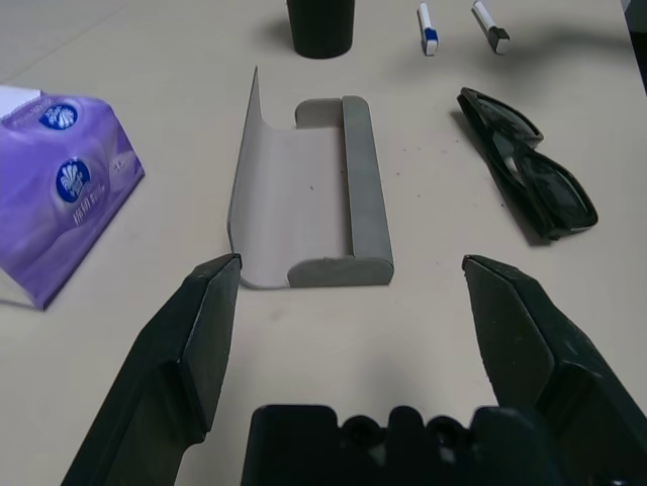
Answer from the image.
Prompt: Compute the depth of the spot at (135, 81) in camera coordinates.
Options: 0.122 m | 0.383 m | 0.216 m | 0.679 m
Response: 0.383 m

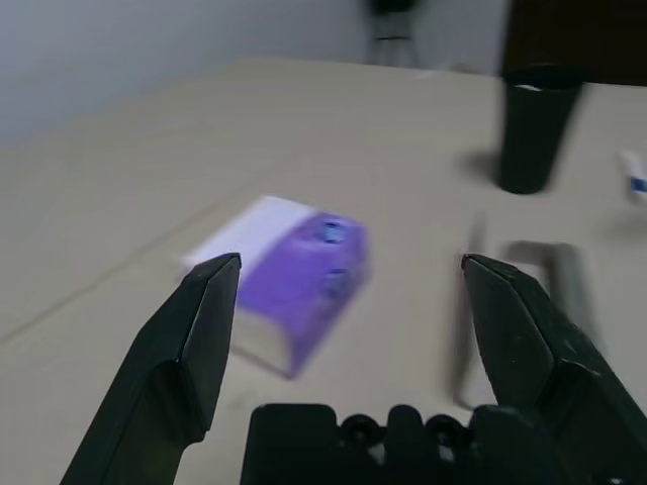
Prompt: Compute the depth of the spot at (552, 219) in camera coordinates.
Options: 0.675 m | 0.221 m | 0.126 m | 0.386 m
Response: 0.386 m

